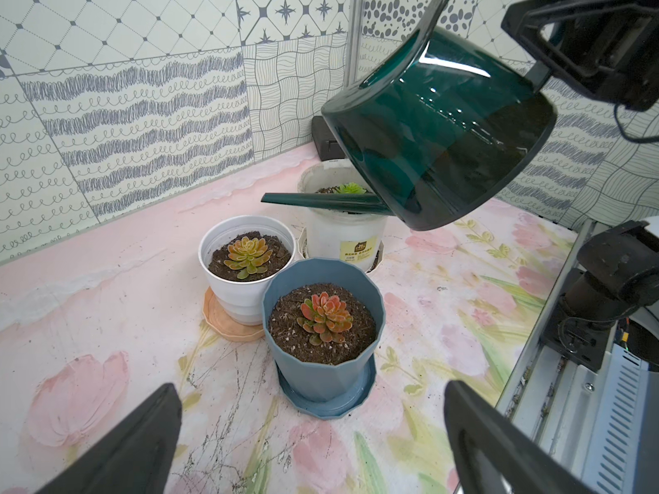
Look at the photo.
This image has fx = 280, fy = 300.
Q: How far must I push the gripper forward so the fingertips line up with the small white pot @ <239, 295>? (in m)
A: 0.218m
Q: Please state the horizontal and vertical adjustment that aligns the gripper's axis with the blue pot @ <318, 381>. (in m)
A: 0.007m right and 0.160m down
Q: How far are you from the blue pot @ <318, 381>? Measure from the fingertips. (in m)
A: 0.205m
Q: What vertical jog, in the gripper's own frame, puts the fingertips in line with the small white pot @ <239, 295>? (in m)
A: 0.126m down
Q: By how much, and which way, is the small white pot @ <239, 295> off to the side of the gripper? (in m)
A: 0.091m left
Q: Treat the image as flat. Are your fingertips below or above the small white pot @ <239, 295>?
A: below
